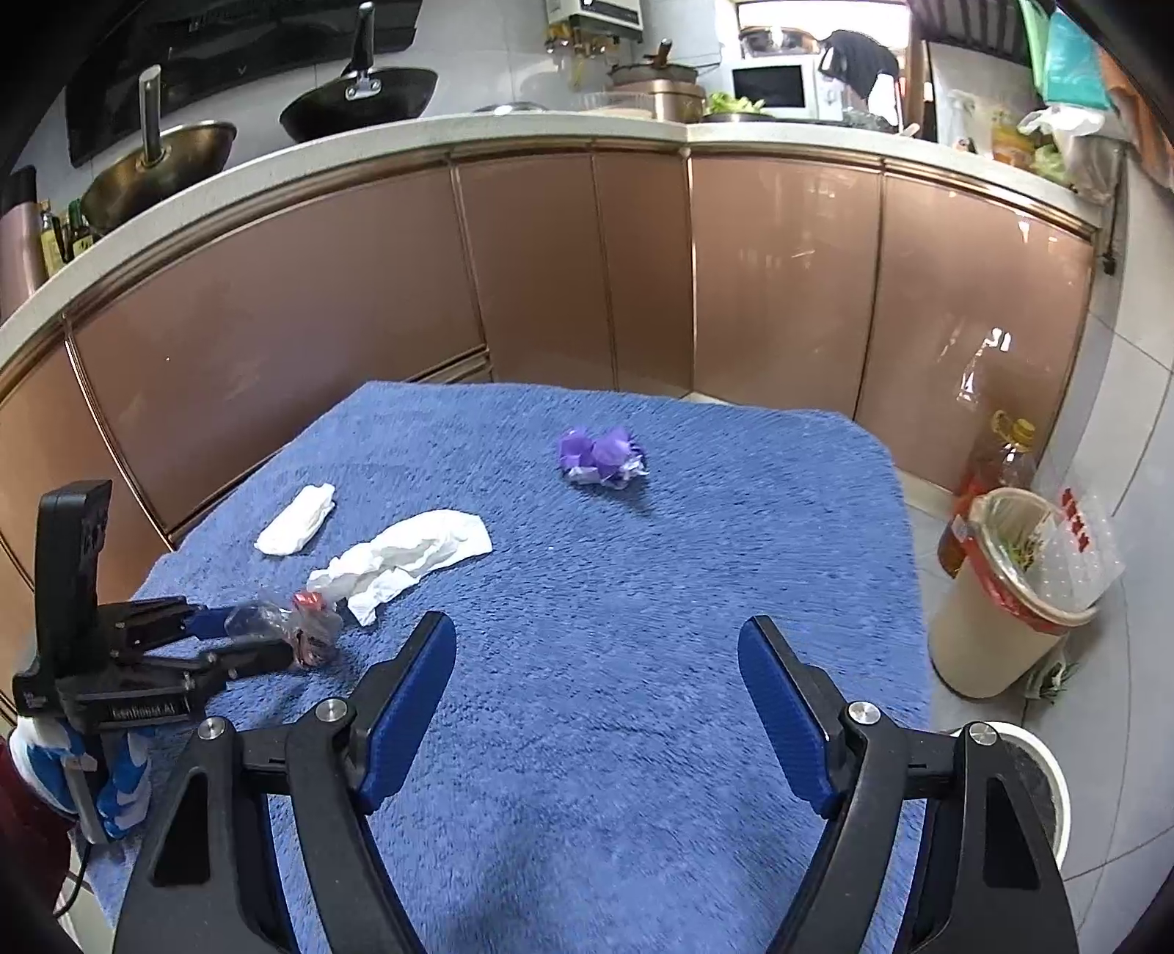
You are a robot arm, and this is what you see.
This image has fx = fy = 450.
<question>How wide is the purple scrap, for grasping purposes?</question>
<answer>0.03 metres.</answer>
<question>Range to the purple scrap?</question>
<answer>0.28 metres.</answer>
